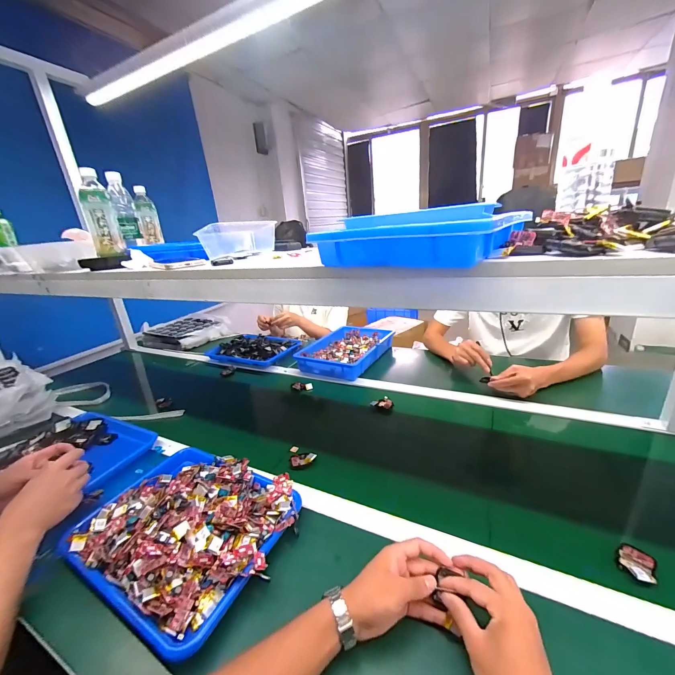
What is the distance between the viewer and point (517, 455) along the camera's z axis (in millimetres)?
1096

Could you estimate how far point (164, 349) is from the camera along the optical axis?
137.7 centimetres

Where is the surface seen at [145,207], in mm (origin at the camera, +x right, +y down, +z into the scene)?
(-575, -390, 915)

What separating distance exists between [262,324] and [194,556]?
38.40 inches

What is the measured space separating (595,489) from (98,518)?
1304 mm

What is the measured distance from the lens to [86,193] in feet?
2.166

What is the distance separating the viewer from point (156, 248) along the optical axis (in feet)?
2.762

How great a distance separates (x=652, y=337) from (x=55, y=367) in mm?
3496

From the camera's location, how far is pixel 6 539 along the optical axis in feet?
1.380

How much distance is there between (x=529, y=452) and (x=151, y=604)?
1.151 meters

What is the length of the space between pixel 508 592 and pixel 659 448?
61.8cm

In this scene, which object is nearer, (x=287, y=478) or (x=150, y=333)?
(x=287, y=478)

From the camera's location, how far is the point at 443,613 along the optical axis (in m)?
0.360

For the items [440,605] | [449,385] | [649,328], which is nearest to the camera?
[440,605]

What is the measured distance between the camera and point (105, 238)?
693 mm

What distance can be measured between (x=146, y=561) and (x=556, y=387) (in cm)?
98.2

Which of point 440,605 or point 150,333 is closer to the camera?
point 440,605

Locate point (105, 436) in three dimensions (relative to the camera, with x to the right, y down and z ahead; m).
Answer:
(-0.575, 0.246, 0.758)

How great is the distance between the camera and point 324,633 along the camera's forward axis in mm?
331

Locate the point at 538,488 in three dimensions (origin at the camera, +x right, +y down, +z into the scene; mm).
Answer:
(695, 520, 1054)

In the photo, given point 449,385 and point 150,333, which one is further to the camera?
point 150,333

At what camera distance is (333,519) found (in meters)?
0.513

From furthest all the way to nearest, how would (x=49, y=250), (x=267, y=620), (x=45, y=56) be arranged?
(x=45, y=56)
(x=49, y=250)
(x=267, y=620)
